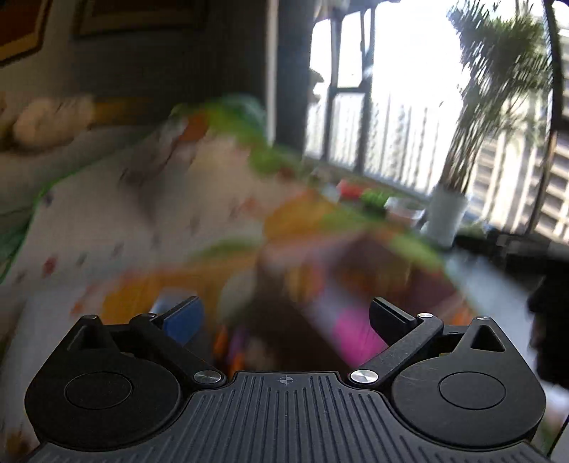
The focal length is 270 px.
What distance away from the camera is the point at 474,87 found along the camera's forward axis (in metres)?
1.29

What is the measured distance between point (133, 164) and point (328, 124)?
3.15 m

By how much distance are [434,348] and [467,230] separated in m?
2.05

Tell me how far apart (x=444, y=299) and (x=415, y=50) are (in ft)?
8.84

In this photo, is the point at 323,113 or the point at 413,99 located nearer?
the point at 413,99

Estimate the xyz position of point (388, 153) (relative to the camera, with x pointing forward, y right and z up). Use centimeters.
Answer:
(258.4, 109.1, 86.3)

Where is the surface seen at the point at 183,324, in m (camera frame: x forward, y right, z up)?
(0.110, -0.047, -0.041)

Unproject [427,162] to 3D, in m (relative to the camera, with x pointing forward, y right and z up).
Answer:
(2.217, 1.355, 0.696)

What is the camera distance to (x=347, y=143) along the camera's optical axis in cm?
306.9

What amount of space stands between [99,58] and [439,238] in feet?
7.89

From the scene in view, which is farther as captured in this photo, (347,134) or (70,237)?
(347,134)

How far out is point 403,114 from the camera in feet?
7.51

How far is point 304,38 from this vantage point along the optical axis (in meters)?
1.00

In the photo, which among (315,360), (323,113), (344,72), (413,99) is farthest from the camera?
(323,113)

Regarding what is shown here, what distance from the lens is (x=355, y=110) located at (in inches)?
110.60

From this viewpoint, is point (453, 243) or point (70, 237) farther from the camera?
point (453, 243)

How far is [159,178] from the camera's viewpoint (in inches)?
22.00

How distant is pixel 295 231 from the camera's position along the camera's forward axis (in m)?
0.64

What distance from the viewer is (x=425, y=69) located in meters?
1.90

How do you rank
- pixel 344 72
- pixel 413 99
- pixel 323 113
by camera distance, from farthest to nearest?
pixel 323 113
pixel 344 72
pixel 413 99

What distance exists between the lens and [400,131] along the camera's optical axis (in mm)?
2390

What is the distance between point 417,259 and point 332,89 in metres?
3.32

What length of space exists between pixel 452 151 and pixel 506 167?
1.731 ft
